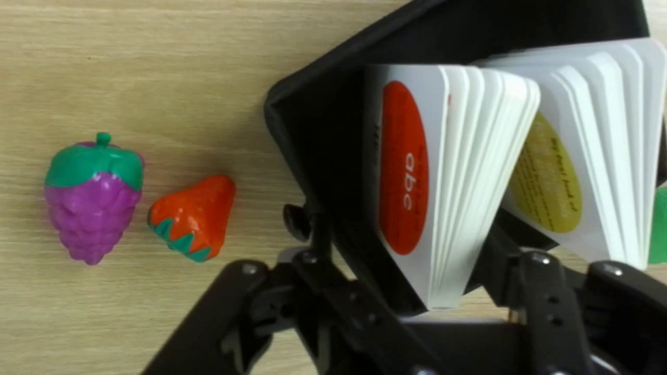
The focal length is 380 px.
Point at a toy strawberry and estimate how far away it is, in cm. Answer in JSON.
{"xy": [195, 219], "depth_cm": 20.5}
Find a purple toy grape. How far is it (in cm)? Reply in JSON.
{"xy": [96, 203], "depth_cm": 19.0}
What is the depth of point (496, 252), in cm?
13.9
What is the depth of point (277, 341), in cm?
28.7
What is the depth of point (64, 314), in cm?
25.8
